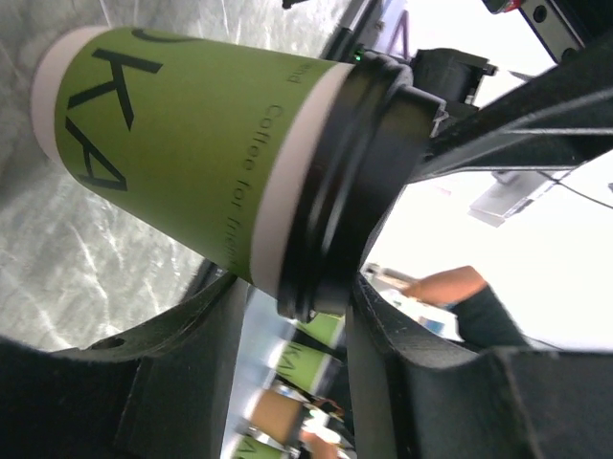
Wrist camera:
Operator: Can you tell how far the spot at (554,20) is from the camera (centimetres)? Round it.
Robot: ~14 centimetres.
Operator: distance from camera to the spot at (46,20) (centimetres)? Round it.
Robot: ~12 centimetres.
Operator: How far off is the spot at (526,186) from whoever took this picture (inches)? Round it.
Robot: ~30 inches.
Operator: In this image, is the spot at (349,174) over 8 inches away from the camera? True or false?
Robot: False.
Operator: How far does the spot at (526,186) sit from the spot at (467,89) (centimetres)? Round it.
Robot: ~48 centimetres.
